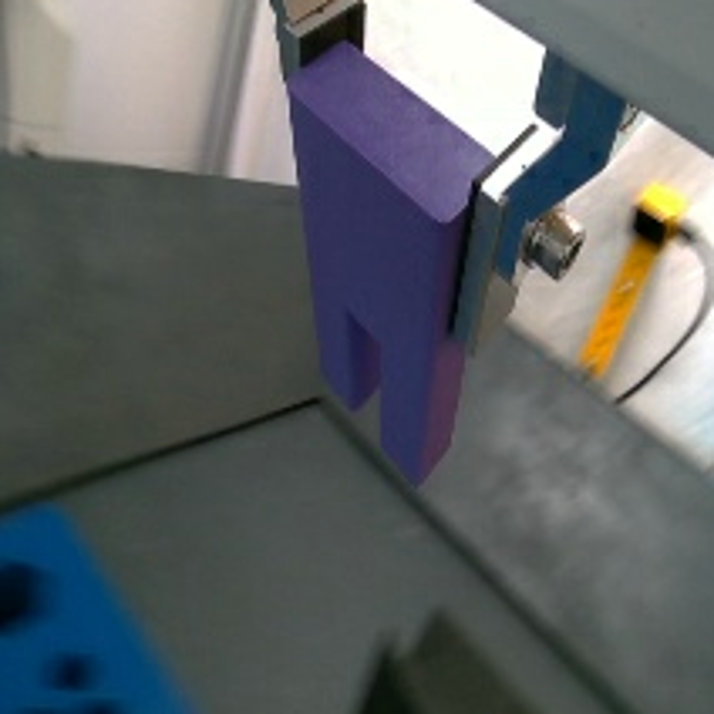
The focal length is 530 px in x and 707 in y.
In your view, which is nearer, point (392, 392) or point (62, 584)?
point (392, 392)

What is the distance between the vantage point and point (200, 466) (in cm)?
50.5

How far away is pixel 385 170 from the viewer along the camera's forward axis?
11.2cm

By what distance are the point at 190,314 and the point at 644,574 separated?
48.8cm

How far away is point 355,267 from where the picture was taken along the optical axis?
139 millimetres

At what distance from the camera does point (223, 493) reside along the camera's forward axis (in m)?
0.493

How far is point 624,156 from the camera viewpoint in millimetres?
621

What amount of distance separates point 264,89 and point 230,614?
0.812m

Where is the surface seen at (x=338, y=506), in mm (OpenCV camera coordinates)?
(-19, 115, 542)

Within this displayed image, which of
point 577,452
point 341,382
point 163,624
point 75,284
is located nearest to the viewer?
point 341,382

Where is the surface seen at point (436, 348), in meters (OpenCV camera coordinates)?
(0.020, -0.002, 0.131)

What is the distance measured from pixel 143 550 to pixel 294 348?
0.269m

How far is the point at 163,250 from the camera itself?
51.6 centimetres

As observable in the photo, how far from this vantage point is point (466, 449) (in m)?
0.595

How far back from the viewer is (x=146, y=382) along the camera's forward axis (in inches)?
19.13

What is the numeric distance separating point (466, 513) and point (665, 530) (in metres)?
0.196

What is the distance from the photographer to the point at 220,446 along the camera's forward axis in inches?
21.16

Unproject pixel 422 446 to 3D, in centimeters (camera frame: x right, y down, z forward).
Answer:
(2.0, 2.0, 16.1)

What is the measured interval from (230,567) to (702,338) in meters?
0.559

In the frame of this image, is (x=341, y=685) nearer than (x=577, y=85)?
No

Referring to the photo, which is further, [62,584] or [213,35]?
[213,35]

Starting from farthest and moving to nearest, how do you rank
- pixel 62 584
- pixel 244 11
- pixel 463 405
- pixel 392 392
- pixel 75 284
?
1. pixel 244 11
2. pixel 463 405
3. pixel 75 284
4. pixel 62 584
5. pixel 392 392

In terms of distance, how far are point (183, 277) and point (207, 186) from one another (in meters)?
0.087
